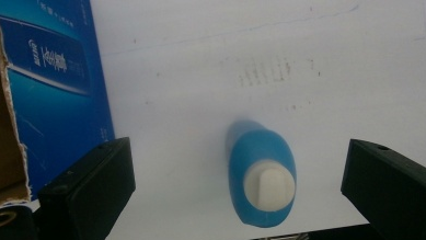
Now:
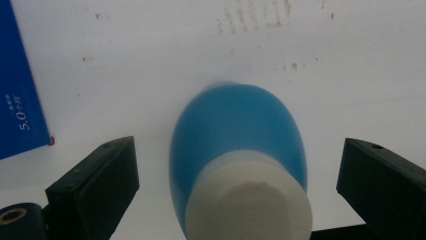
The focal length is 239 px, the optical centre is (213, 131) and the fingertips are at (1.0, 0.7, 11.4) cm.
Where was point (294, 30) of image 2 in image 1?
[293, 83]
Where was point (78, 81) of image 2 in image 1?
[141, 118]
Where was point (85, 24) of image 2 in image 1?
[149, 79]
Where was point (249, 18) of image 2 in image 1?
[261, 75]
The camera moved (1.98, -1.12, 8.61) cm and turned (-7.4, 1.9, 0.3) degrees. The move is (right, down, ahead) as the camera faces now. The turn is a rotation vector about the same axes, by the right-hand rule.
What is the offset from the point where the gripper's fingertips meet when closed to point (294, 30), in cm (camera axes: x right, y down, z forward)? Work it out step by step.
In image 1: (293, 83)
Lens distortion: small
Corrected for the turn = (293, 83) rotated by (7.4, -1.9, -0.3) degrees = (287, 50)
Disparity in y = 50 - 30 = 20 px
Pixels from centre = 50 - 131 = -81 px
Depth = (focal length * move down - pixels from centre * move ahead) / disparity = (239 * (-1.12) - (-81) * 8.61) / 20 = (-267.68 - (-697.41)) / 20 = 429.73 / 20 = 21.5 cm
Right of the camera ≈ 7.3 cm
Down from the camera ≈ -9.2 cm
From the fingertips = (right, down, depth) - fingertips = (7.3, -9.2, 21.5) - (1.0, 0.7, 11.4) = (6.3, -9.9, 10.1) cm
Would the fingertips close on that exact spot? no
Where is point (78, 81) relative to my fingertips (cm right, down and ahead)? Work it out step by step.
In image 1: (141, 118)
Lens distortion: small
Corrected for the turn = (141, 118) rotated by (7.4, -1.9, -0.3) degrees = (131, 87)
Disparity in x = 131 - 78 = 53 px
Pixels from centre = 131 - 213 = -82 px
Depth = (focal length * move right - pixels from centre * move ahead) / disparity = (239 * 1.98 - (-82) * 8.61) / 53 = (473.22 - (-706.02)) / 53 = 1179.24 / 53 = 22.2 cm
Right of the camera ≈ -12.7 cm
Down from the camera ≈ -4.7 cm
From the fingertips = (right, down, depth) - fingertips = (-12.7, -4.7, 22.2) - (1.0, 0.7, 11.4) = (-13.7, -5.4, 10.8) cm
Would the fingertips close on that exact spot? no
